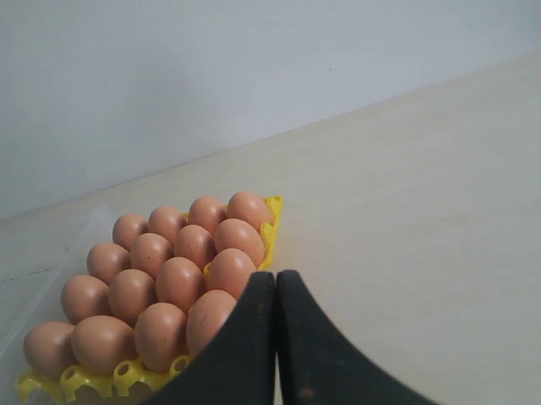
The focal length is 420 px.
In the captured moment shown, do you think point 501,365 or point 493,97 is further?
point 493,97

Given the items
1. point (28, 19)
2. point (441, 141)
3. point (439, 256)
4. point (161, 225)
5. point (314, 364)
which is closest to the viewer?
point (314, 364)

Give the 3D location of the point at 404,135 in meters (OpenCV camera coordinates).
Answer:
(0.183, -0.069, 0.566)

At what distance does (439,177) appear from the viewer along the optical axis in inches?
18.18

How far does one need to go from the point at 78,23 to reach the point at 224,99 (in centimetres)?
23.3

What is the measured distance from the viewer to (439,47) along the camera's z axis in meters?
0.64

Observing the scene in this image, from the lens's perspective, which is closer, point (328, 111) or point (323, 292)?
point (323, 292)

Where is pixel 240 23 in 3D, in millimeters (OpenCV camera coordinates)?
(-42, -238, 609)

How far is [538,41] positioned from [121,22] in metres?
0.62

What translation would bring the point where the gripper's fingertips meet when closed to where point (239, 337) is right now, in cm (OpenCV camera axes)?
(-0.7, -0.4, -3.8)

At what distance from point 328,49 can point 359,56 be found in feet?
0.16

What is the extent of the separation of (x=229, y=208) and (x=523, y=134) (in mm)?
347

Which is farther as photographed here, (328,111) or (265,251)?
(328,111)

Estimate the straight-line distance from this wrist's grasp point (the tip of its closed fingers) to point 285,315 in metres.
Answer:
0.03

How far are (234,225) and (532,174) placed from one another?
11.84 inches

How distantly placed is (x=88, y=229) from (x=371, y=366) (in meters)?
0.47

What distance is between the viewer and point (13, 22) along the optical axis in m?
0.60

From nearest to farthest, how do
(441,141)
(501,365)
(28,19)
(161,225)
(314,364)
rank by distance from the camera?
(314,364)
(501,365)
(161,225)
(441,141)
(28,19)

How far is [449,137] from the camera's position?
526 millimetres

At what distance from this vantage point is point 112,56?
63.1 cm

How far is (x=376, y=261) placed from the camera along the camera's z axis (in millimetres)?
383

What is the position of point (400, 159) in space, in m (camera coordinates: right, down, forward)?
(0.162, -0.033, 0.518)

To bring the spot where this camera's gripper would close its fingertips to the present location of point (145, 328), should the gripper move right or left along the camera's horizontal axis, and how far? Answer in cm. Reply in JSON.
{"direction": "left", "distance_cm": 9.3}

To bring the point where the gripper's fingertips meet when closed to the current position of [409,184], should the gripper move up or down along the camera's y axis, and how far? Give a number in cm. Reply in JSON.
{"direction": "up", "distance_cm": 3.6}

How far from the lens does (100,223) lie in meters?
0.49

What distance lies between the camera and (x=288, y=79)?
2.153 feet

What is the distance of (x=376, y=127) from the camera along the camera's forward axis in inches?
24.04
